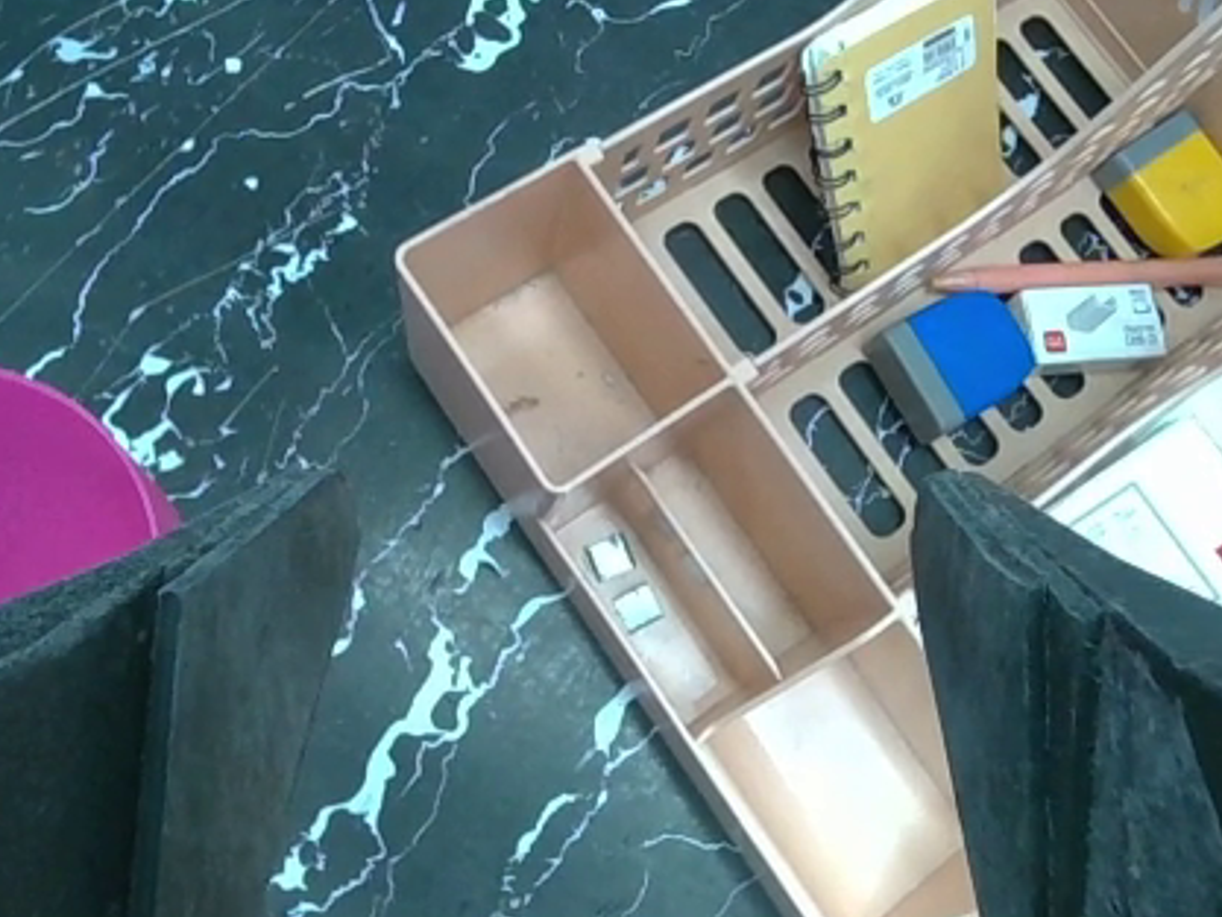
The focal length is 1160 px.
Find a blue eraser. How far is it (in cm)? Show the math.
Pixel: (959, 353)
Edges: (892, 396), (1016, 323)
Apparent size = √((1016 - 892)² + (396 - 323)²) = 144 px
Actual size ≈ 5.4 cm
Depth = focal length × actual size / apparent size = 1160 × 5.4 / 144 = 43.5 cm
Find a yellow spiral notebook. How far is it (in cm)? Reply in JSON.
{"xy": [901, 74], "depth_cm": 38.8}
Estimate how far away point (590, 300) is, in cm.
39.9
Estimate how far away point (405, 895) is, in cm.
35.4
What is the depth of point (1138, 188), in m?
0.454
